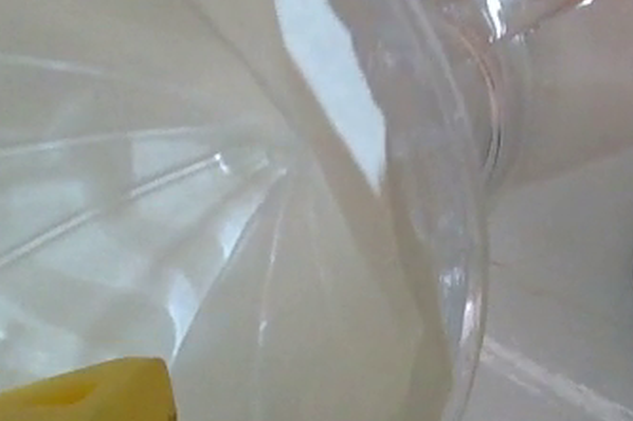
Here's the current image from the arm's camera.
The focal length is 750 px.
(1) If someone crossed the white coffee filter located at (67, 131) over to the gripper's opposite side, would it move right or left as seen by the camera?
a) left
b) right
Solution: b)
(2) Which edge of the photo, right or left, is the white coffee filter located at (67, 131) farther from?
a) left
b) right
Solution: b)
